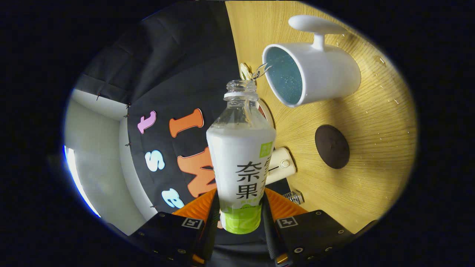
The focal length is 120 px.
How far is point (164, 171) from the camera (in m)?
0.782
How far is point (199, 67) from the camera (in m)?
0.871
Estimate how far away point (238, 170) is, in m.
0.090
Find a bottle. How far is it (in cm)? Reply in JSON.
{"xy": [239, 134], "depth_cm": 8.2}
